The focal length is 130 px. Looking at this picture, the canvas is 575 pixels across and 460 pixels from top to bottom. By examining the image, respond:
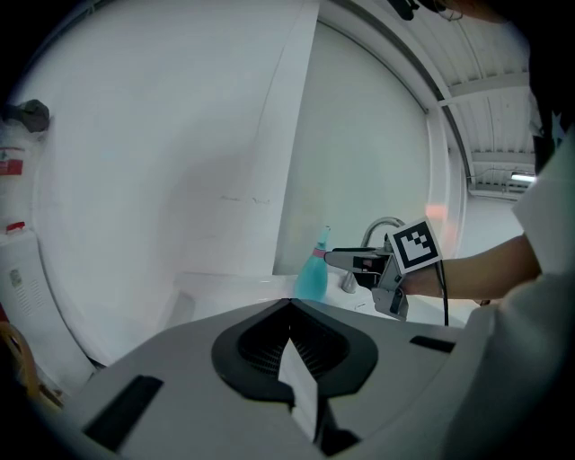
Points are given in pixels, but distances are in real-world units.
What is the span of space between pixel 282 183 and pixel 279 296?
0.29 m

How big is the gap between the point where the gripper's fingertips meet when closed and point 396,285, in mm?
170

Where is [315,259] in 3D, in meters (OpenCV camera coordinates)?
(0.065, 0.068, 0.304)

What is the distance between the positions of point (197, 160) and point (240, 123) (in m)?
0.14

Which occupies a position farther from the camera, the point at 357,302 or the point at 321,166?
the point at 321,166

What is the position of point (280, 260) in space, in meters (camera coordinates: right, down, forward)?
(-0.028, 0.130, 0.551)

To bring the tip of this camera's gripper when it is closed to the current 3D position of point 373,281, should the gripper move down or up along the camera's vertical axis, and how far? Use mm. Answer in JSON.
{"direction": "down", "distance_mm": 46}

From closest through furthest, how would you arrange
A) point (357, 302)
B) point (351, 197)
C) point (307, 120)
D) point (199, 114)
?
point (199, 114), point (357, 302), point (307, 120), point (351, 197)

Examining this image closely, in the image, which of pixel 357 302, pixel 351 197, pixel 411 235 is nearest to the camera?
pixel 411 235

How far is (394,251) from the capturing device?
164 millimetres

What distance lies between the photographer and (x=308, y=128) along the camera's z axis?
19.37 inches

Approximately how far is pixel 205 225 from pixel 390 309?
41.1 centimetres

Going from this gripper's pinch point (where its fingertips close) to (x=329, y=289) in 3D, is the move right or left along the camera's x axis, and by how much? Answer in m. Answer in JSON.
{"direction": "right", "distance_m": 0.124}

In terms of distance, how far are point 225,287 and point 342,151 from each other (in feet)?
2.31

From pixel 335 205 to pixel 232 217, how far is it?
0.46 m

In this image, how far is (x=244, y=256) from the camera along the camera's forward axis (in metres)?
0.34

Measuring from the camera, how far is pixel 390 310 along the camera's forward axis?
6.95 inches

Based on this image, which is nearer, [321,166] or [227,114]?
[227,114]

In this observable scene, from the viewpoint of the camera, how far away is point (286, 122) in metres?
0.30

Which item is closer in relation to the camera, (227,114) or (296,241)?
(227,114)

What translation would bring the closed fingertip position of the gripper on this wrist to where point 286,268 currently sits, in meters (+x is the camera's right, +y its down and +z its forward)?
(-0.014, 0.111, 0.454)

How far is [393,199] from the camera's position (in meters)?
0.72

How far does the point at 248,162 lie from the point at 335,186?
0.42 m

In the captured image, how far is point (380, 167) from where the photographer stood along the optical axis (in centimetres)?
64.8

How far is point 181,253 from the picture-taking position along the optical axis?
0.28 meters

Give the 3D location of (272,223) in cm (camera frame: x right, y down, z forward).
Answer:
(-3.8, -1.6, 34.3)

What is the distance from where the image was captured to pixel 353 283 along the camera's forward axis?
40.3 centimetres
